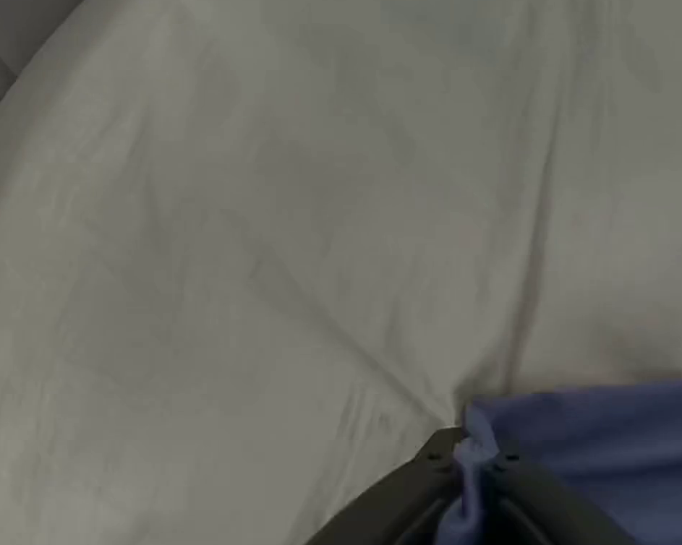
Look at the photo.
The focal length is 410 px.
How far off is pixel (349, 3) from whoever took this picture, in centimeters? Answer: 20.3
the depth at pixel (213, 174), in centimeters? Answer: 17.9
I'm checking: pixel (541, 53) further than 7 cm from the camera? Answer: yes
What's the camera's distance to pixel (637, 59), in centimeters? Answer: 13.6
